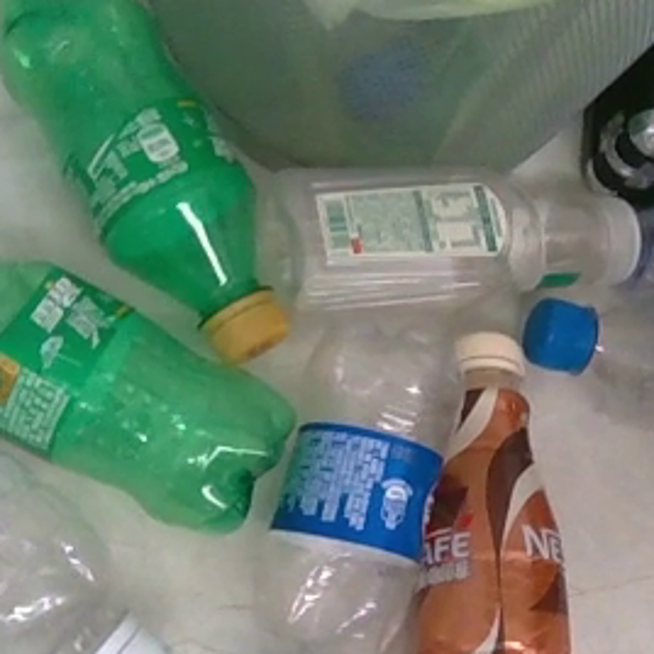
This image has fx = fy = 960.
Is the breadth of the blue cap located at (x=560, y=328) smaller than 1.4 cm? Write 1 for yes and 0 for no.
0
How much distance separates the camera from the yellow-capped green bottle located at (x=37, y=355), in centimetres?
Approx. 31.0 cm.
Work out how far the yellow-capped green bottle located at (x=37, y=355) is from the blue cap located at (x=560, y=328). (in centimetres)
Approx. 20.7 cm.
